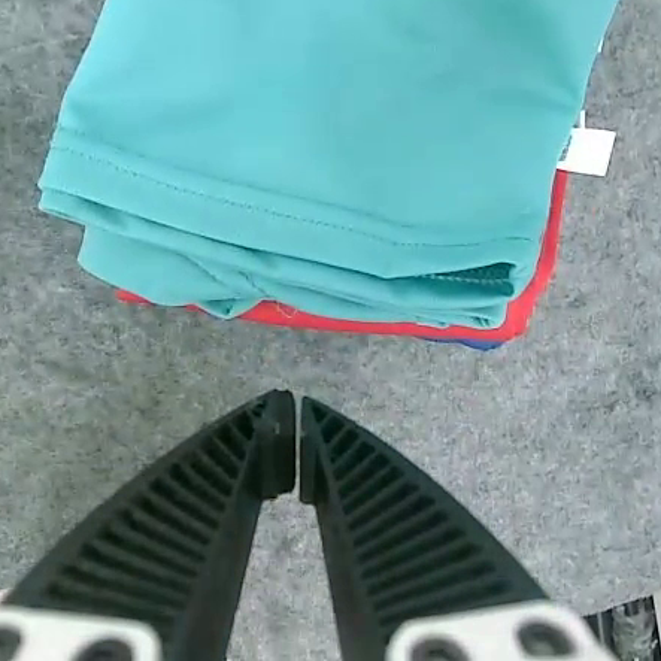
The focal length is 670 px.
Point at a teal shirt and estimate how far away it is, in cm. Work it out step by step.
Location: (330, 139)
Edges: (68, 89), (609, 152)
Size in pixels = √((609 − 68)² + (152 − 89)²) = 545 px
True size ≈ 15.5 cm
Depth = focal length × true size / size in pixels = 670 × 15.5 / 545 = 19.1 cm
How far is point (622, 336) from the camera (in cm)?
30.1
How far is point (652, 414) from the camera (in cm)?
31.1
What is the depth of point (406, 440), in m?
0.291
